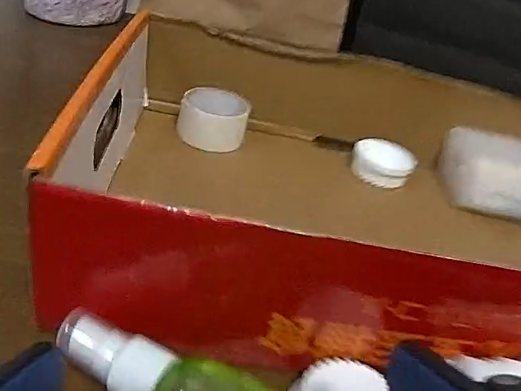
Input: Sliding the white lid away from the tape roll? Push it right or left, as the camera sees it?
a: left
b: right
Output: b
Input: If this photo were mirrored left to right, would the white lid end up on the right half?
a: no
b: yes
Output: a
